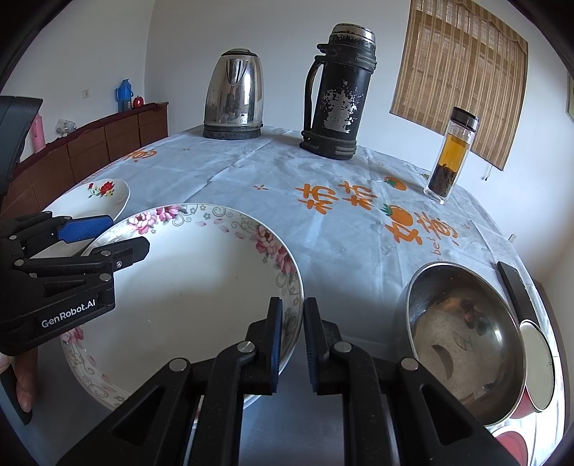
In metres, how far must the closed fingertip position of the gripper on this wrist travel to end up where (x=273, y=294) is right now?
0.023

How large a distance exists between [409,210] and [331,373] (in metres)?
0.339

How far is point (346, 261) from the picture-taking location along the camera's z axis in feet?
0.704

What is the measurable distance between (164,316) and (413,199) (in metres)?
0.430

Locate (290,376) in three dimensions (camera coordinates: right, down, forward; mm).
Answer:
(1, 84, 125)

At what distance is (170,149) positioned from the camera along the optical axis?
16.07 inches

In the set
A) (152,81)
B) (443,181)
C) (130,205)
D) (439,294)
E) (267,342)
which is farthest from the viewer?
(152,81)

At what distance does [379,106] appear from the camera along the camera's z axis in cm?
133.7

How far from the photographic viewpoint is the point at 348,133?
42.8 cm

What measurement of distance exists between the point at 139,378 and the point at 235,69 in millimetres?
566

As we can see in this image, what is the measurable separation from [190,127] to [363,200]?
2245 millimetres

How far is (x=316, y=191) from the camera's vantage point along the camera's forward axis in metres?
0.317

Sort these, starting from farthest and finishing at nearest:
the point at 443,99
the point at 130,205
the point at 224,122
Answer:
1. the point at 443,99
2. the point at 224,122
3. the point at 130,205

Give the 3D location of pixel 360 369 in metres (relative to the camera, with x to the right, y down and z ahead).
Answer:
(0.024, 0.041, 0.064)

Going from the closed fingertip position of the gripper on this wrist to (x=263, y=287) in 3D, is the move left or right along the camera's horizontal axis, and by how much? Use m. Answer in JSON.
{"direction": "left", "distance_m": 0.019}

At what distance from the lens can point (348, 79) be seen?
34.3 cm

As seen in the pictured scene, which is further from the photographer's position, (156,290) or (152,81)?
(152,81)

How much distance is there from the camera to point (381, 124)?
1.424 metres

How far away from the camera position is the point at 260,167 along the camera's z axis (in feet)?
1.181

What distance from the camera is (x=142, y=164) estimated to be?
0.335m

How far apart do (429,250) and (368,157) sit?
1.241ft

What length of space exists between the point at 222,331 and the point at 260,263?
0.192ft

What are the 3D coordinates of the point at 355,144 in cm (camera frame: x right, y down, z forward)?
(15.5, -24.0, 46.2)

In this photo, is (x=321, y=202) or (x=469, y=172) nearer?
(x=321, y=202)

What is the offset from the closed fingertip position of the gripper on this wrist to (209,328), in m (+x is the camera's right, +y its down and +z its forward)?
(-0.055, 0.019, 0.006)

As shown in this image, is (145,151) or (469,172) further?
(469,172)

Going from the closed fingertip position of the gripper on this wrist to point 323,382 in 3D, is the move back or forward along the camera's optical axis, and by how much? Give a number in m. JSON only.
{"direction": "back", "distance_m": 0.066}
